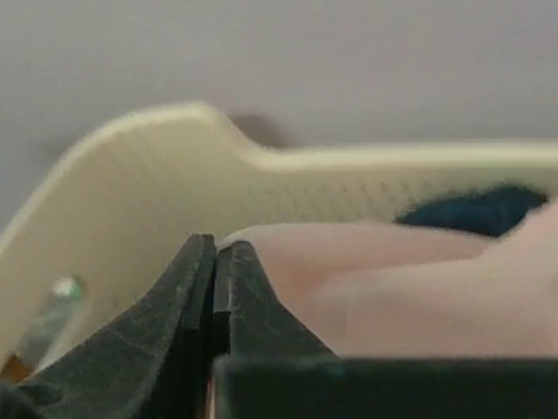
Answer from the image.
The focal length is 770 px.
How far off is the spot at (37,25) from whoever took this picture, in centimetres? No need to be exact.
39 cm
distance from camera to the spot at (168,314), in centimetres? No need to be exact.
10 cm
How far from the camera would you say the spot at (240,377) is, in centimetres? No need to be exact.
3 cm
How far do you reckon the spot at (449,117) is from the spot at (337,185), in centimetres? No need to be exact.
6 cm
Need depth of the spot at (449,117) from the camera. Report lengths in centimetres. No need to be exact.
33 cm
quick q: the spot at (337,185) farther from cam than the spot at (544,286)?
yes
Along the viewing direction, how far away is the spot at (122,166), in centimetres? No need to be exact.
38 cm
